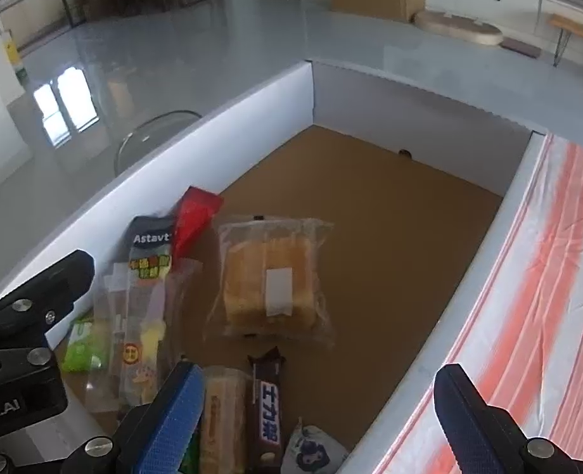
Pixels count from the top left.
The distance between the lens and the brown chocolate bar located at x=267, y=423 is 25.2 cm.
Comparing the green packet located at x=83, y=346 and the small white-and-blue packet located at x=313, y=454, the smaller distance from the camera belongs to the small white-and-blue packet.
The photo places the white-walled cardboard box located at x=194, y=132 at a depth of 37.8 cm.
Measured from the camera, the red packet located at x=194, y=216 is 36.3 cm away.
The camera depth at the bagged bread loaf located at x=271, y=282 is 27.9 cm.
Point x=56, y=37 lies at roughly 359.8 cm from the camera.
